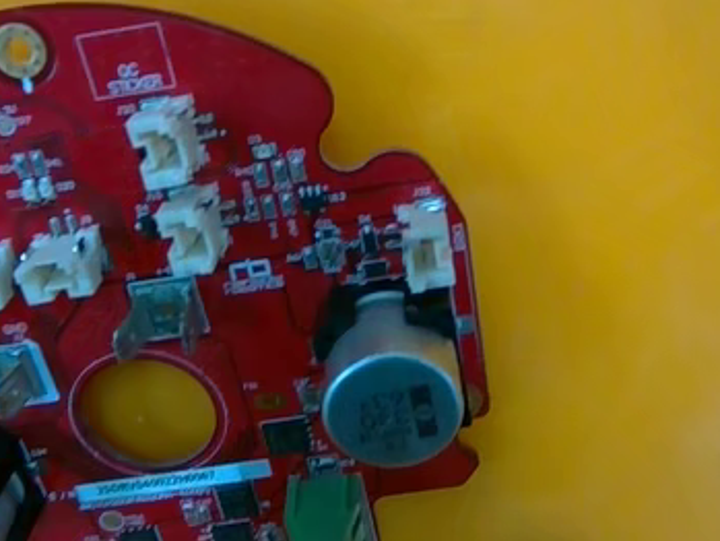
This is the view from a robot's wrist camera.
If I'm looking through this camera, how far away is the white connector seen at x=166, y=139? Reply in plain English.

3 in or so.

